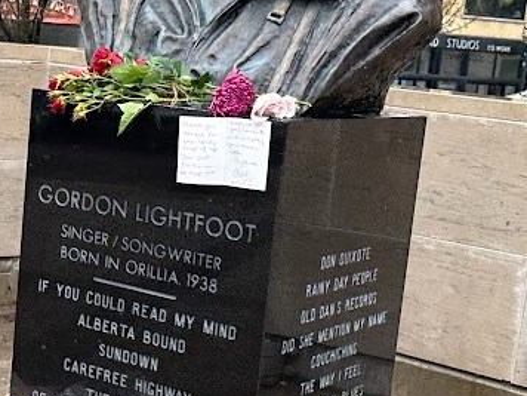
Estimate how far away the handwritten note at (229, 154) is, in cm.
352.1
